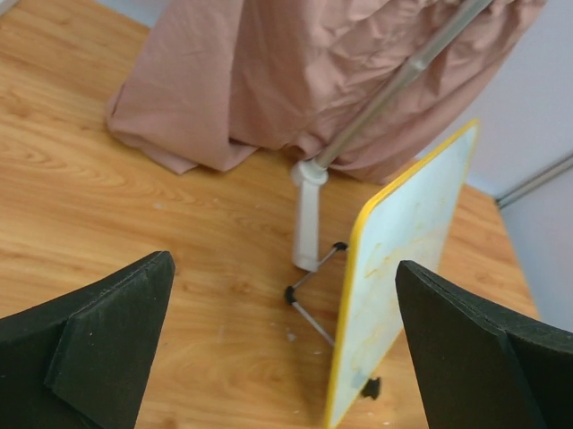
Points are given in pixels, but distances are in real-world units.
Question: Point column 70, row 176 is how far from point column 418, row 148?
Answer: 0.500m

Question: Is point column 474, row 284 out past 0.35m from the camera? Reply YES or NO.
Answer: YES

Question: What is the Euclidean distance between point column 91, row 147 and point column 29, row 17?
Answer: 0.228m

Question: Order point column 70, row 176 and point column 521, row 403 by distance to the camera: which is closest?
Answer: point column 521, row 403

